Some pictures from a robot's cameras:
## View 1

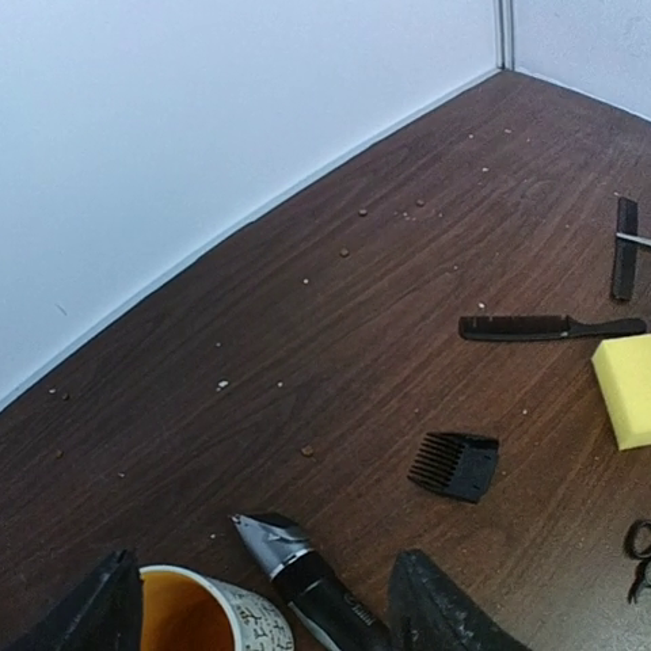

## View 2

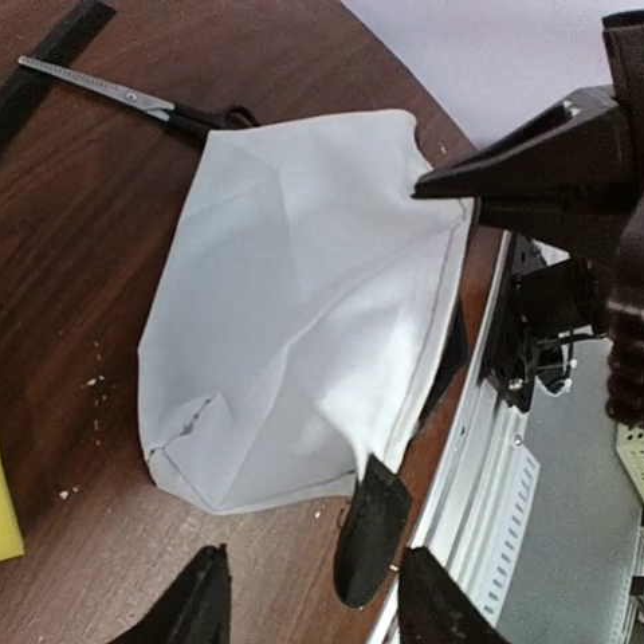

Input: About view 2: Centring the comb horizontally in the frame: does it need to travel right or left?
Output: Right.
